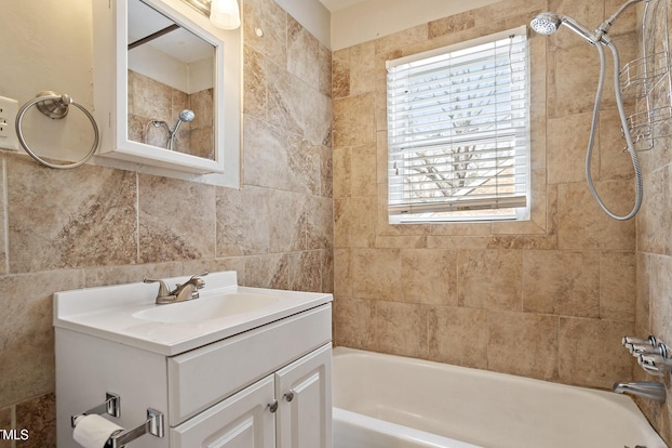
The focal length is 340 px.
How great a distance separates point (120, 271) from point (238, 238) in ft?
1.71

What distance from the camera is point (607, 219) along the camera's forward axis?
5.07ft

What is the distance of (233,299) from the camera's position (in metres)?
1.32

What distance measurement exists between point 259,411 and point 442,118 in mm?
1721

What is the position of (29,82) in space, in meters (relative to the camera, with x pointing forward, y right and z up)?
(0.93, -0.83, 0.38)

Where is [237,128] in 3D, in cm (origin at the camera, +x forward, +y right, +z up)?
(158, -46, 44)

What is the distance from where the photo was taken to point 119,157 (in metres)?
1.09

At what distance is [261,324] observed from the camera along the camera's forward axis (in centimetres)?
92

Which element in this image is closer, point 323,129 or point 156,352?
point 156,352

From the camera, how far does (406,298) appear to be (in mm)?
2014

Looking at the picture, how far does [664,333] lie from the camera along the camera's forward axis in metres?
1.18

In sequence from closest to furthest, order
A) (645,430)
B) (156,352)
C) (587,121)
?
(156,352) < (645,430) < (587,121)

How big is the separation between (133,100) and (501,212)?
1.73m

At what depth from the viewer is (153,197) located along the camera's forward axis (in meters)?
1.22

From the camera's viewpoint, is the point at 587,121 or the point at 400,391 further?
the point at 400,391

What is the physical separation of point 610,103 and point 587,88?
0.13m

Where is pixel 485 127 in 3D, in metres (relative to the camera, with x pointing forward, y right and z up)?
(1.83, 0.81, 0.52)

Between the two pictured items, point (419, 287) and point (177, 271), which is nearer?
point (177, 271)

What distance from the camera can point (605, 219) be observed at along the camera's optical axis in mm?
1550

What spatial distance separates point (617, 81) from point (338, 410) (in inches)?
66.1

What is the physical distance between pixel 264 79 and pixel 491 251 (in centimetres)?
148

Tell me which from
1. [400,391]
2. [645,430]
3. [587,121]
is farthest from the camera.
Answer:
[400,391]

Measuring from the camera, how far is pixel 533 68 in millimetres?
1705
